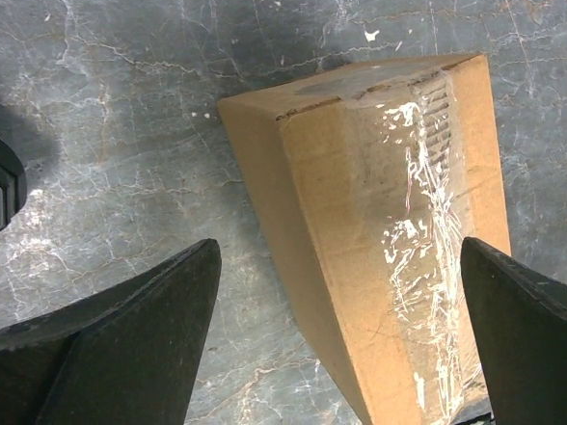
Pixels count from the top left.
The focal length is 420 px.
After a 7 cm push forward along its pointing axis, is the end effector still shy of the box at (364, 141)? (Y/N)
N
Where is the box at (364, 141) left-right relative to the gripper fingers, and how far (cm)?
Right by 0.9 cm
